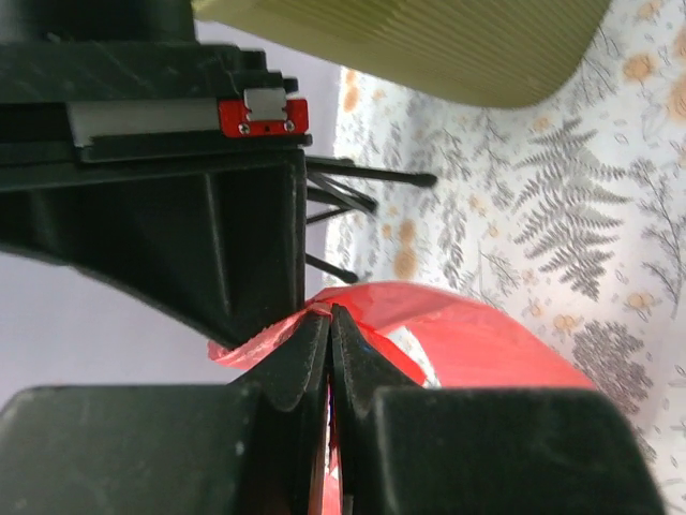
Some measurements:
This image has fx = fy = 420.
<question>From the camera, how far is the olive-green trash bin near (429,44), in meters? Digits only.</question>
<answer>0.302</answer>
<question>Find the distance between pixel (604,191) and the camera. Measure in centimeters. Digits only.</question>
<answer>33.9</answer>
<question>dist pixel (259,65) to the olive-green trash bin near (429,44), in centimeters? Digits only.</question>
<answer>25.2</answer>
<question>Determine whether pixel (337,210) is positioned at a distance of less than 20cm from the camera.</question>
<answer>No</answer>
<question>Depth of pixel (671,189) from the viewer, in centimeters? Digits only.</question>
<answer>30.2</answer>
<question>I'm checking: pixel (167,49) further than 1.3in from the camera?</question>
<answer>Yes</answer>
